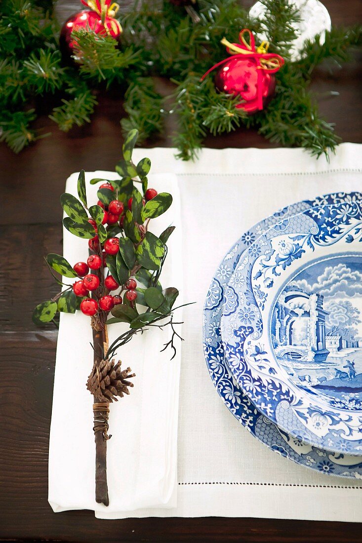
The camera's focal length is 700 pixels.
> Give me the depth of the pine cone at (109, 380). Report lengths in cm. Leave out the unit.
62.6
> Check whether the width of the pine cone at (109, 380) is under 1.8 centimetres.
No.
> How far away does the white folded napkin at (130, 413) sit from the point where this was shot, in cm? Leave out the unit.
64.6
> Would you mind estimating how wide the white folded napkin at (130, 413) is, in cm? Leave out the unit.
11.2
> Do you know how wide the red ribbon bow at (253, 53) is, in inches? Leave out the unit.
3.0
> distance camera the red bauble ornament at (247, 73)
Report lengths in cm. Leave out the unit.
73.5
